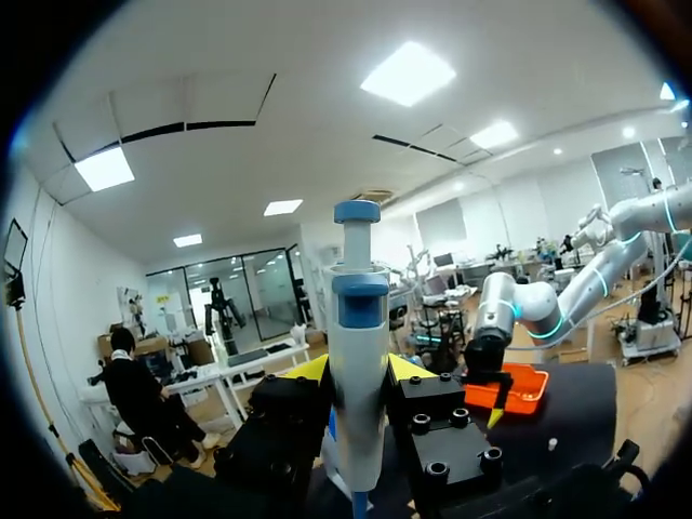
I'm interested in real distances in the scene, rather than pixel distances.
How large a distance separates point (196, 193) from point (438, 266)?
563.2 centimetres

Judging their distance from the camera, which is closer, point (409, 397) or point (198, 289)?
point (409, 397)

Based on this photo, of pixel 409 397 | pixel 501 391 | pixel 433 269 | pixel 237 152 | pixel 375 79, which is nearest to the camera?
pixel 409 397

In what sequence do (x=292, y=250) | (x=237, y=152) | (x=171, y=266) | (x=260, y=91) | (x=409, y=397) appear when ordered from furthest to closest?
(x=292, y=250), (x=171, y=266), (x=237, y=152), (x=260, y=91), (x=409, y=397)

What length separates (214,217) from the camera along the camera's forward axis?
3236mm

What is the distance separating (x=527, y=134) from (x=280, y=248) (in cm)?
618.8

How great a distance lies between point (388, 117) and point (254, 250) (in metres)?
4.99

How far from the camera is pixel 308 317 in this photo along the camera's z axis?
5991 mm

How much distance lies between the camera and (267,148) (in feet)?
6.35

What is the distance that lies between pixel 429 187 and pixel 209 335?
177.14 inches

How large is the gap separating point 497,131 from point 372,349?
3310 millimetres

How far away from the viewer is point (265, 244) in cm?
585.4

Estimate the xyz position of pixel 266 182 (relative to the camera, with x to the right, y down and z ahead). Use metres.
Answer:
(-1.180, -1.158, 2.676)

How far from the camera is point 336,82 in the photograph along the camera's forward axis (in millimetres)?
1268

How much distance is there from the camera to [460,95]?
1.52m

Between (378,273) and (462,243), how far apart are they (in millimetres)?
6011

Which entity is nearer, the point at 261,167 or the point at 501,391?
the point at 501,391

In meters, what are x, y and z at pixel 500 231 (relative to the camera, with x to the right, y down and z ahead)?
(3.271, -0.892, 4.478)

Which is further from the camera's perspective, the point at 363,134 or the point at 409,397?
the point at 363,134

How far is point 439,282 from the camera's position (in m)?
2.52

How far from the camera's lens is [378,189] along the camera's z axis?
406.6 cm

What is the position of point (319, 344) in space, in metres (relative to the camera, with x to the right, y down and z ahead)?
(-0.722, 1.418, 4.236)

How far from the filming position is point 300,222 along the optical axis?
5.03 metres
